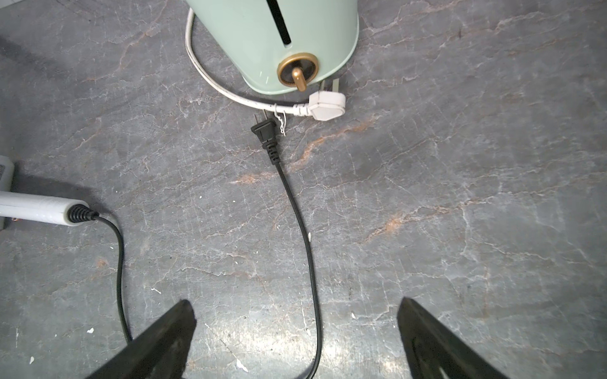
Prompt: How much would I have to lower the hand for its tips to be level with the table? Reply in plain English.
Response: I'd estimate 13.2 cm.

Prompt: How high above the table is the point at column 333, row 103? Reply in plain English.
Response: It's 2.9 cm up.

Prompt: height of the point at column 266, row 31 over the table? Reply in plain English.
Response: It's 9.0 cm up.

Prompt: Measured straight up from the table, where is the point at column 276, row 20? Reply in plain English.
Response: It's 9.6 cm up.

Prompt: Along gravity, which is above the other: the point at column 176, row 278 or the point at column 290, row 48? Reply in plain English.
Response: The point at column 290, row 48 is higher.

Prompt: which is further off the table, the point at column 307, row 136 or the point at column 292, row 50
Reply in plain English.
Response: The point at column 292, row 50 is higher.

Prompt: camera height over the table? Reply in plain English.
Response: It's 22.9 cm up.

